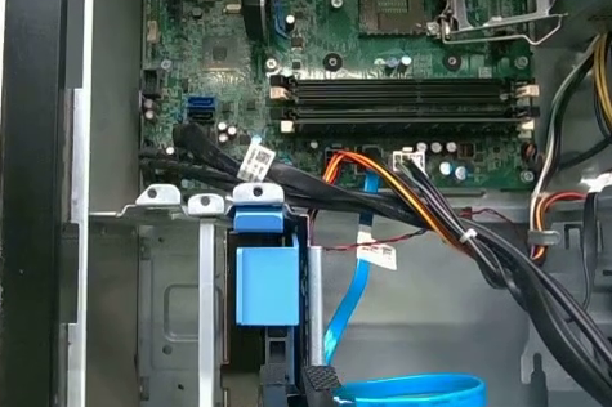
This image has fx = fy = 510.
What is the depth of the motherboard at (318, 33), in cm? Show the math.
Physical size ~ 22.7 cm
Opposite edges: (146, 33), (514, 33)
Size in pixels = 514 - 146 = 368 px
Depth = focal length * physical size / size in pixels = 510 * 22.7 / 368 = 31.5 cm
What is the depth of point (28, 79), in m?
0.163
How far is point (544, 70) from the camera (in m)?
0.328
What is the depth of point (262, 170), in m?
0.247
